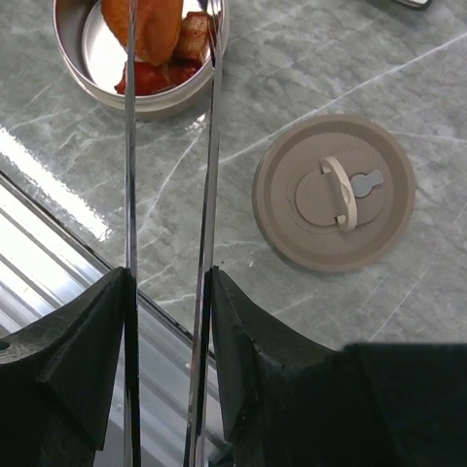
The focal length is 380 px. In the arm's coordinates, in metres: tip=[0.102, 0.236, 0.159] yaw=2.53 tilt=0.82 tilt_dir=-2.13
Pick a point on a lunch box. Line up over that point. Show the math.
Lunch box: at (71, 53)
Where the gripper would land: (187, 243)
Offset right in the image: about -0.078 m
Offset up in the image: about 0.136 m
Image right, in the arm's axes = (cos(yaw), sin(yaw)) = (cos(2.53), sin(2.53)) = (-0.819, 0.574)
Image up, in the arm's axes = (-sin(yaw), cos(yaw)) = (-0.574, -0.819)
Move = offset right * image right + offset up * image up = -0.078 * (-0.819, 0.574) + 0.136 * (-0.574, -0.819) = (-0.014, -0.156) m
Target = tip + move = (0.102, 0.236) + (-0.014, -0.156) = (0.088, 0.080) m
Distance to move = sqrt((-0.014)^2 + (-0.156)^2) = 0.157 m
Lined up before the move (within 0.02 m)? 0.157 >= 0.02, so no
